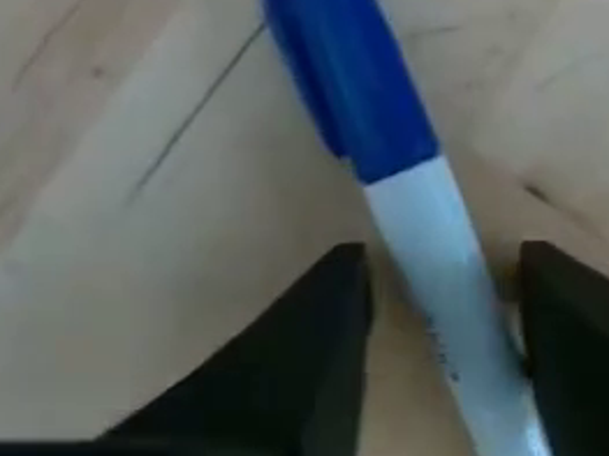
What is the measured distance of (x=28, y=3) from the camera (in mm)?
102

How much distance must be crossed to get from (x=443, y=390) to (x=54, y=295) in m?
0.052

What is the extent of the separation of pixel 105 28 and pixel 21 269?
33mm

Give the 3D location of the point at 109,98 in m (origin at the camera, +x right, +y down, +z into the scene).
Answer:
(-0.026, -0.017, 0.102)

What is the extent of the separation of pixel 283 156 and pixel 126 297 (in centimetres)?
2.8

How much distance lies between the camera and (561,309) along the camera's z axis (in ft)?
0.279

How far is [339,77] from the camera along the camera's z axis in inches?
3.63

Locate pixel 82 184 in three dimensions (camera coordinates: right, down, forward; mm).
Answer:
(-29, -6, 103)

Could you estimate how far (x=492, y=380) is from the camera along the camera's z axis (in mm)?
96

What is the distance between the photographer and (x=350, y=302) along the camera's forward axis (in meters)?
0.087

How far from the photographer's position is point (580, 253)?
0.332 feet

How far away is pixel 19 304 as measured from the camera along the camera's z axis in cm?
10.3

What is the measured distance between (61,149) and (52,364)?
0.092 ft

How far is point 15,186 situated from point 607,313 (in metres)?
0.076

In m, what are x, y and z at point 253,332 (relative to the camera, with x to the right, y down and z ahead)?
(-0.005, 0.010, 0.079)

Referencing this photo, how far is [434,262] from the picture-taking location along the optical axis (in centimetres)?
9.5

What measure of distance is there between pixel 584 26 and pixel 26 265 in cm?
8.2

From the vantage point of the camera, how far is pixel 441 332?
97 mm
